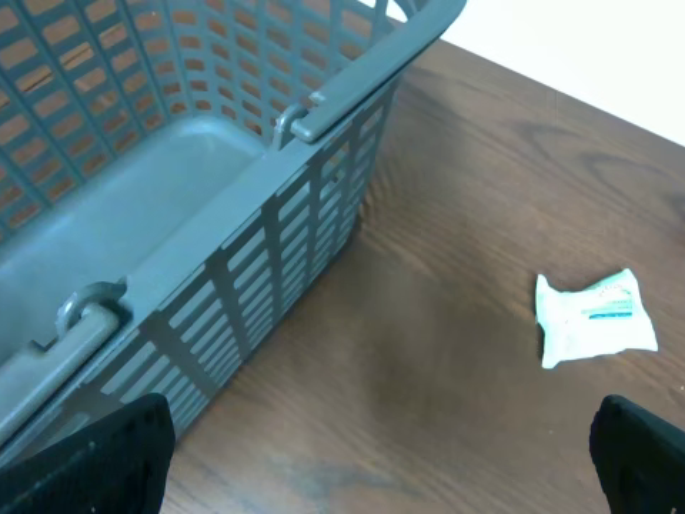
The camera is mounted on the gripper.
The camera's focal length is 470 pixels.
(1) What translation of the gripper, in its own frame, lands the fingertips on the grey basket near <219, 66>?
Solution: Left 15.3 centimeters, up 4.3 centimeters, forward 40.5 centimeters.
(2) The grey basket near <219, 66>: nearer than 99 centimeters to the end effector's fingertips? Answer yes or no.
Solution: Yes.
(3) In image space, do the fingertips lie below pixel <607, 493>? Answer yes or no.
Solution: No.
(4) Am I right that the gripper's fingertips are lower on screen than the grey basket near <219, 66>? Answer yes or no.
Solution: Yes.
